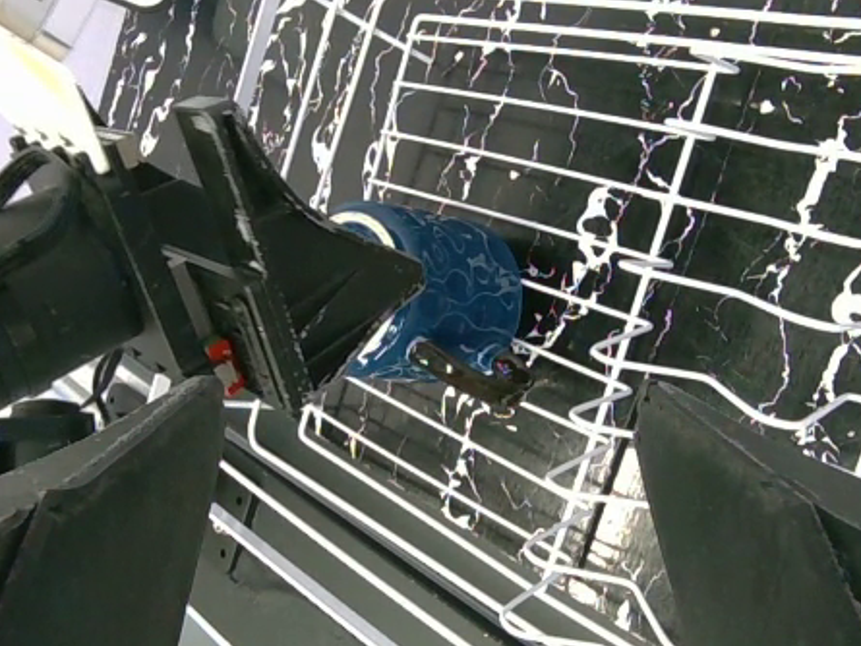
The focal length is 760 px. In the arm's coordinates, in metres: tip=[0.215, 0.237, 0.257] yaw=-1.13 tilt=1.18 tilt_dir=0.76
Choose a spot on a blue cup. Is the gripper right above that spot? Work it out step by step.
Blue cup: at (453, 333)
Going straight down, the gripper lands at: (758, 430)
Offset right in the picture ≈ -0.117 m
Offset up in the picture ≈ 0.049 m
Picture right, in the arm's axes = (cos(yaw), sin(yaw)) = (cos(-1.13), sin(-1.13)) = (0.427, -0.904)
Picture up, in the arm's axes = (-sin(yaw), cos(yaw)) = (0.904, 0.427)
Move = offset right × picture right + offset up × picture up = -0.117 × (0.427, -0.904) + 0.049 × (0.904, 0.427) = (-0.006, 0.127) m
New position = tip + move = (0.215, 0.237) + (-0.006, 0.127) = (0.209, 0.364) m
Distance to move = √((-0.006)² + 0.127²) = 0.127 m
Lined up (within 0.02 m)? 0.127 ≥ 0.02, so no
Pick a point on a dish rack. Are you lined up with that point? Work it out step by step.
Dish rack: at (600, 72)
Going straight down, the gripper lands at: (758, 430)
Offset right in the picture ≈ -0.060 m
Offset up in the picture ≈ 0.191 m
Picture right, in the arm's axes = (cos(yaw), sin(yaw)) = (cos(-1.13), sin(-1.13)) = (0.427, -0.904)
Picture up, in the arm's axes = (-sin(yaw), cos(yaw)) = (0.904, 0.427)
Move = offset right × picture right + offset up × picture up = -0.060 × (0.427, -0.904) + 0.191 × (0.904, 0.427) = (0.147, 0.136) m
New position = tip + move = (0.215, 0.237) + (0.147, 0.136) = (0.362, 0.373) m
Distance to move = √(0.147² + 0.136²) = 0.200 m
Lined up (within 0.02 m)? 0.200 ≥ 0.02, so no
